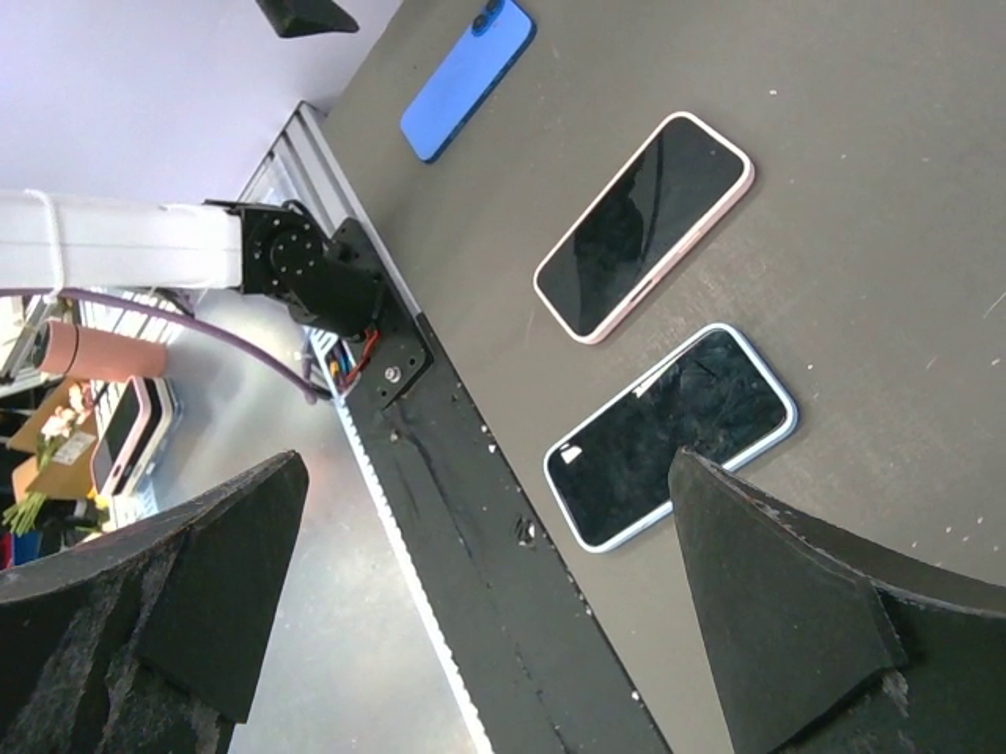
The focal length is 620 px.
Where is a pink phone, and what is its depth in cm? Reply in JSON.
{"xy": [686, 176], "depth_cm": 38.1}
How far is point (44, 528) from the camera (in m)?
2.336
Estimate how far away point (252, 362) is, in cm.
68.0
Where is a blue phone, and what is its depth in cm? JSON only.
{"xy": [491, 46], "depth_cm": 51.8}
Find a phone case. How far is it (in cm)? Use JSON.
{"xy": [734, 195], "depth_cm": 36.3}
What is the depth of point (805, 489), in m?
0.320
